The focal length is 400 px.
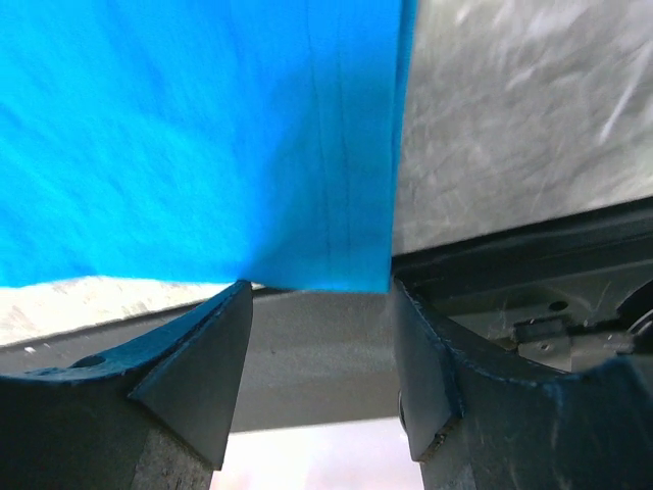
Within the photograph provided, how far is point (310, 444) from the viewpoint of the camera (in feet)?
0.866

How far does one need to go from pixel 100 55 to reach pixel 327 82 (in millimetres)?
56

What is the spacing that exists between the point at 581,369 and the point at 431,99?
0.133 metres

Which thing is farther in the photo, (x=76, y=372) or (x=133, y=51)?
(x=133, y=51)

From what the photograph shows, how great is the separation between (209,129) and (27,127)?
5.4 centimetres

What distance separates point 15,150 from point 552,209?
6.37 inches

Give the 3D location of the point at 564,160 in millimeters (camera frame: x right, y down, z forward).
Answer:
(63, -22, 109)

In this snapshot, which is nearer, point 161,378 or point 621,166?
point 161,378

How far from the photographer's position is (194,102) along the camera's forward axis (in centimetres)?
10.4

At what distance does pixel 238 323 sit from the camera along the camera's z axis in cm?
12.9

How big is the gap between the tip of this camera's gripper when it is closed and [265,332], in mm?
42

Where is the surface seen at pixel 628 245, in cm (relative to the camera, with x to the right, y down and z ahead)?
(9.2, 0.1, 12.5)

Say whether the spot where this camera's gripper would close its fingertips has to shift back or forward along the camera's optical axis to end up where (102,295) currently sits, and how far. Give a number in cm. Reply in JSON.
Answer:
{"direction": "forward", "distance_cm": 2.1}

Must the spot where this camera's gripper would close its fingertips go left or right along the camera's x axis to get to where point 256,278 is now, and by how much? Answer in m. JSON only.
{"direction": "left", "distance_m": 0.024}

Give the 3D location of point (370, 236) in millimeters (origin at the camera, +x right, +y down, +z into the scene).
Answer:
(12, -2, 131)

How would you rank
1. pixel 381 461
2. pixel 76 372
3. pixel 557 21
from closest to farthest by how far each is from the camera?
pixel 76 372
pixel 557 21
pixel 381 461

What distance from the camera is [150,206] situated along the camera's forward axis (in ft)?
0.427

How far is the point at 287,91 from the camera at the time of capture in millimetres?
99

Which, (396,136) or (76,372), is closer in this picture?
(76,372)

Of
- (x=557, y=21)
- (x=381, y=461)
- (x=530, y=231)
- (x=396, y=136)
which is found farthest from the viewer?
(x=381, y=461)

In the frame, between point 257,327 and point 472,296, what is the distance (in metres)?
0.090

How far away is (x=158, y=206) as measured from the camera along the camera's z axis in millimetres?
130

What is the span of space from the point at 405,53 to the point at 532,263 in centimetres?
8.3

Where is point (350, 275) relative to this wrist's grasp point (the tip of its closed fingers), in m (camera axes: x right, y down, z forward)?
(0.011, -0.007, -0.006)

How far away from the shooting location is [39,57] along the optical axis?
9.8 cm

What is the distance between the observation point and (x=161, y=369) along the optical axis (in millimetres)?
75

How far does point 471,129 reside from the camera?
104 millimetres
